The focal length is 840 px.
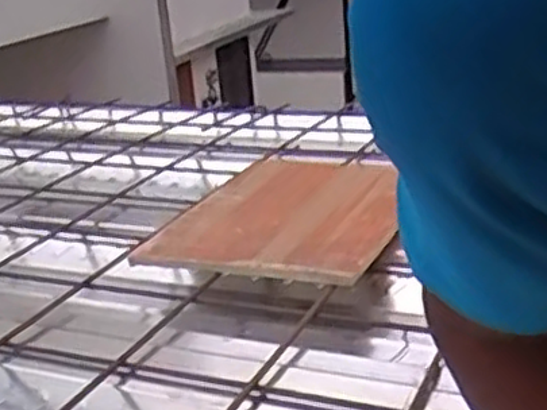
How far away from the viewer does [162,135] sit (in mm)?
1825

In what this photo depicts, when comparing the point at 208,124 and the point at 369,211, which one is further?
the point at 208,124

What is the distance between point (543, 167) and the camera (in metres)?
0.250

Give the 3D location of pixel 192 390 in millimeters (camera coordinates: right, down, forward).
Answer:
(-79, 180, 815)

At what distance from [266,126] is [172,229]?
763mm

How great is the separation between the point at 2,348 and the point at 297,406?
351mm

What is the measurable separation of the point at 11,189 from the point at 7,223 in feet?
0.774

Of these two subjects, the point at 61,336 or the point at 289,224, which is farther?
the point at 289,224

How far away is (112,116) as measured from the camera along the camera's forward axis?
2.033 m

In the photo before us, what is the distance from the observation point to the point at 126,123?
197.1cm

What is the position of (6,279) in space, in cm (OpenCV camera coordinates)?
(-36.5, 10.2, 114.9)

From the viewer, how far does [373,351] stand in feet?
3.333

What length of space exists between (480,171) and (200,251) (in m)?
0.851

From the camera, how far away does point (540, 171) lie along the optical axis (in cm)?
25.0

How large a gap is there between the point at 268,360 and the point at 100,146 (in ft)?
3.317

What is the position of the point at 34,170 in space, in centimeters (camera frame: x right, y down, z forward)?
(-46.8, -6.7, 165.2)

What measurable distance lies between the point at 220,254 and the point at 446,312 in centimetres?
63.2

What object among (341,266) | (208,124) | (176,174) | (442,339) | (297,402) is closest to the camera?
(442,339)

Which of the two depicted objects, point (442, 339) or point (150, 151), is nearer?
point (442, 339)

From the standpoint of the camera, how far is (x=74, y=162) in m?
1.658

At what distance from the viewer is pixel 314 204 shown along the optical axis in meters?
1.209

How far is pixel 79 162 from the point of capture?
1651 mm

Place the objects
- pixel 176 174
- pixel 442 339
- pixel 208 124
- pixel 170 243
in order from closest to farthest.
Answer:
pixel 442 339
pixel 170 243
pixel 176 174
pixel 208 124
